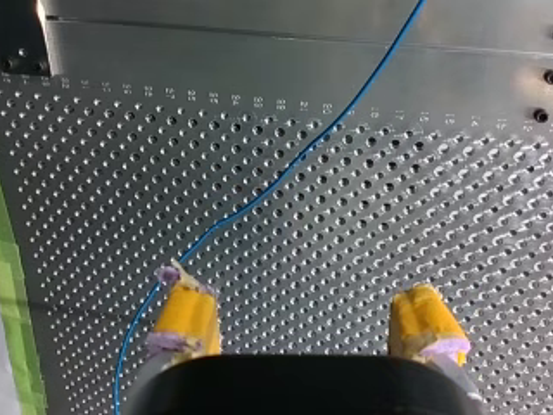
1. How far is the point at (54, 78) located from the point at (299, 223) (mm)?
259
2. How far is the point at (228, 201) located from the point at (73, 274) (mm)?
215
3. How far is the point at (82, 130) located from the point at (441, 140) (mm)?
328
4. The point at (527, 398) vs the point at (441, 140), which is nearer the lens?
point at (441, 140)
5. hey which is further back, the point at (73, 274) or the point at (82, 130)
point at (73, 274)
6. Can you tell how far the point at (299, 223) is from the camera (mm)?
493
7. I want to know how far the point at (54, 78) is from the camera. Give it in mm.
484
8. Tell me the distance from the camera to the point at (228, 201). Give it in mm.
500
